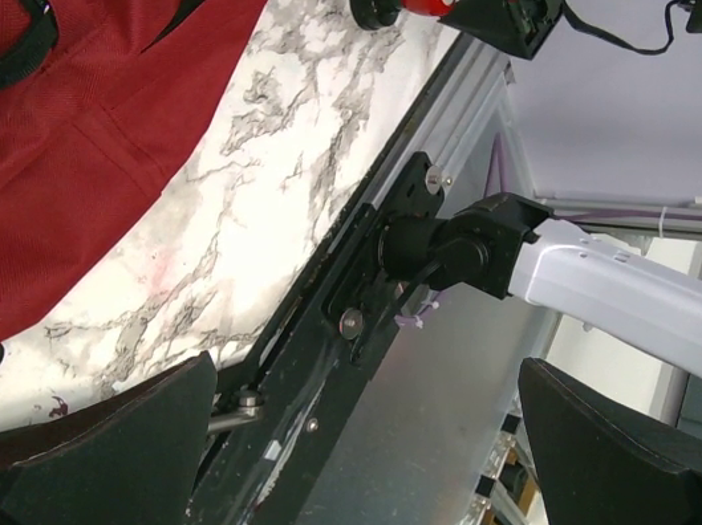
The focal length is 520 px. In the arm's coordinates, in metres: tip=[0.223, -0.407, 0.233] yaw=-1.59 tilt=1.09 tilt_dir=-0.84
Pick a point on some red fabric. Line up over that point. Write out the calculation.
Red fabric: pixel (70, 150)
Spot straight below the gripper: (77, 294)
Offset right in the picture ≈ 0.009 m
Offset up in the picture ≈ 0.068 m
Picture right, in the arm's axes = (cos(yaw), sin(yaw)) = (cos(-1.59), sin(-1.59)) = (-0.019, -1.000)
Picture up, in the arm's axes = (-sin(yaw), cos(yaw)) = (1.000, -0.019)
Move = offset right × picture right + offset up × picture up = 0.009 × (-0.019, -1.000) + 0.068 × (1.000, -0.019) = (0.068, -0.010) m
New position = tip + move = (0.223, -0.407) + (0.068, -0.010) = (0.291, -0.417) m
Length of the move = √(0.068² + (-0.010)²) = 0.069 m
Lined up to begin with (within 0.02 m)? 0.069 ≥ 0.02, so no
